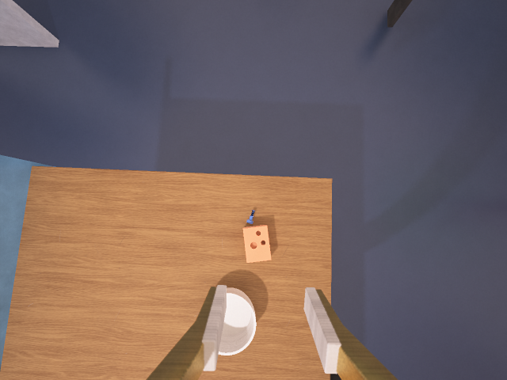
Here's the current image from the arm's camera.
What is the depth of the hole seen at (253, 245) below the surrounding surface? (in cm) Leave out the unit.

0.8

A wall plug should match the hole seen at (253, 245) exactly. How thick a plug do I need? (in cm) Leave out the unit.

1.5

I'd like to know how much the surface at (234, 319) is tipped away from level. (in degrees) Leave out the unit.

0

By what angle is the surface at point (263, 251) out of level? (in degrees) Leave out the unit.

0

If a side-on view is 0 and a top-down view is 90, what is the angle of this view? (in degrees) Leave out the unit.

84

